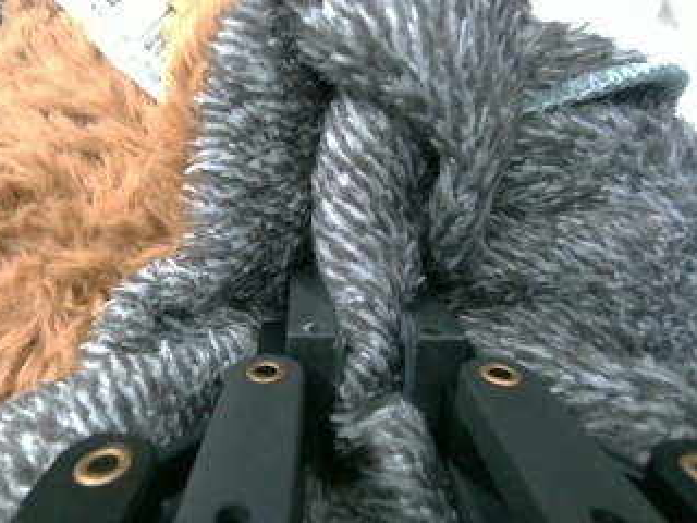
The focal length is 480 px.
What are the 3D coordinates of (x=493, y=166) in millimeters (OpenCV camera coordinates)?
(24, -16, 81)

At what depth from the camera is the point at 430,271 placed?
91 mm

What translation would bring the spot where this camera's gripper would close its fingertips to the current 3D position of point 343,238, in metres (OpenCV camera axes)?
(0.000, -0.010, -0.033)

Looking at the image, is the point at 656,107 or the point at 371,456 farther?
the point at 656,107

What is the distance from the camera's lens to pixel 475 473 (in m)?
0.070

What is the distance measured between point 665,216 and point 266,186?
0.237ft

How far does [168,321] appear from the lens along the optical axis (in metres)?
0.086

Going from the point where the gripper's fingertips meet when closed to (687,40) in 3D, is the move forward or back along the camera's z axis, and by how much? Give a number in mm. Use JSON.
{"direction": "forward", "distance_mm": 179}

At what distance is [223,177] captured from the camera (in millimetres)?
84

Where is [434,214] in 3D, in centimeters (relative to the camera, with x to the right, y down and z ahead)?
(1.5, -0.8, 8.3)

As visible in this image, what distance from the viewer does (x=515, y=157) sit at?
0.089 metres

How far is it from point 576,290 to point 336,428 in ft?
0.166

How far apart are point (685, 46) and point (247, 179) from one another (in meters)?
0.314

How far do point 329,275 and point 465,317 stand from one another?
29mm

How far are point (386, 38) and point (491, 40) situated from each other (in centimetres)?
1.8

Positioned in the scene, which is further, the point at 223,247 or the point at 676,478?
the point at 223,247

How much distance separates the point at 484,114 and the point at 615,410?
5.3cm

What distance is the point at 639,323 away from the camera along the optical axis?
9.2 cm

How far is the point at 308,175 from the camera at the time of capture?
0.288ft

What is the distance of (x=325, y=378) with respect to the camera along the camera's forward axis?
0.076m

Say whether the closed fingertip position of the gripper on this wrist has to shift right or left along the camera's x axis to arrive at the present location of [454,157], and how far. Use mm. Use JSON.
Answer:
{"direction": "right", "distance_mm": 18}

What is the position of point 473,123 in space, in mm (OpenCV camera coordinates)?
(20, -22, 78)

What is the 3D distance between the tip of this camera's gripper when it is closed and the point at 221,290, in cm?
3.3

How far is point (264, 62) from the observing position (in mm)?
81
